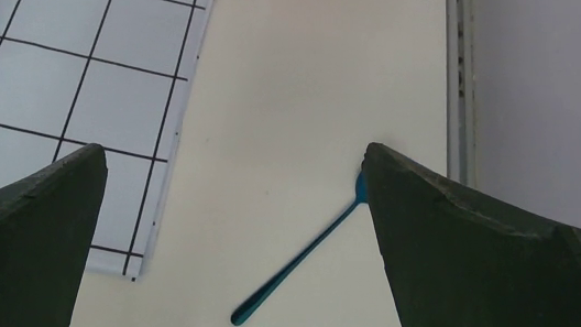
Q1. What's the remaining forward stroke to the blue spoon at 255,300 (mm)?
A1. Something like 14 millimetres.

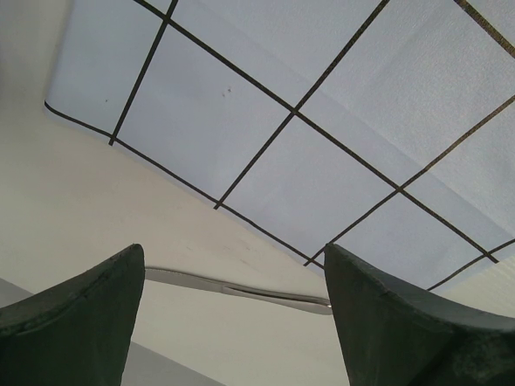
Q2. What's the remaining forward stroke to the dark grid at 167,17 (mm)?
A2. Something like 106 millimetres.

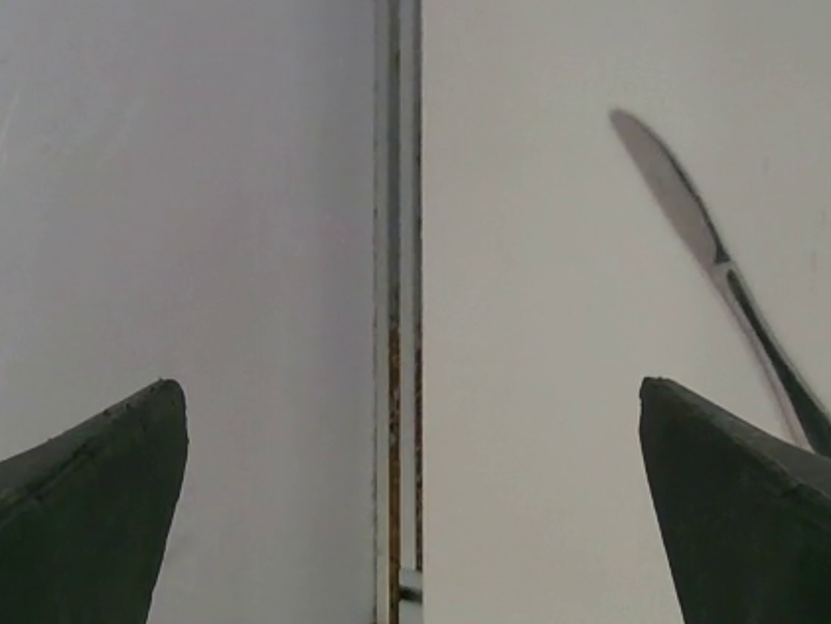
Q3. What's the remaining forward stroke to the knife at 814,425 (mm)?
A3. Something like 83 millimetres.

